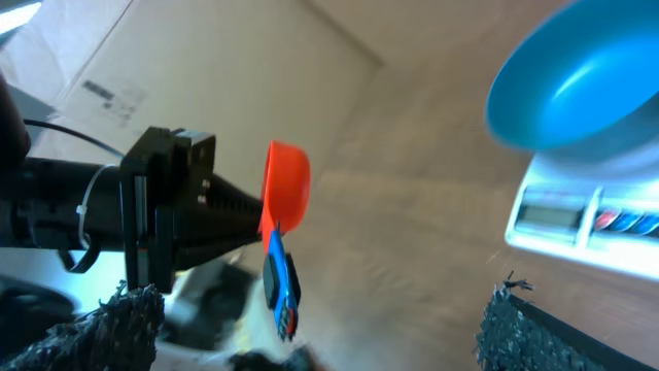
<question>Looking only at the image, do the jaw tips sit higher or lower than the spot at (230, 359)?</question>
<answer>Higher.</answer>
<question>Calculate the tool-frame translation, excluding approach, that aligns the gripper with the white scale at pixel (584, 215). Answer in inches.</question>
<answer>Right 9.0 inches; down 3.1 inches.</answer>
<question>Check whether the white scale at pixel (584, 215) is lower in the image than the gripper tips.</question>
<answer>No.</answer>
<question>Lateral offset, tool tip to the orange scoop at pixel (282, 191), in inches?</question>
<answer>Left 1.1 inches.</answer>
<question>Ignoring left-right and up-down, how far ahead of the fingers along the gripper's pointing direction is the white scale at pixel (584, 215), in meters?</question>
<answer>0.187 meters.</answer>
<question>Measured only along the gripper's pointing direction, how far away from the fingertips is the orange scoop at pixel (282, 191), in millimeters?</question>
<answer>117 millimeters.</answer>
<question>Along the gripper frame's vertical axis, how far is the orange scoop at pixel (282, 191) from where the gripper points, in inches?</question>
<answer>Down 0.8 inches.</answer>
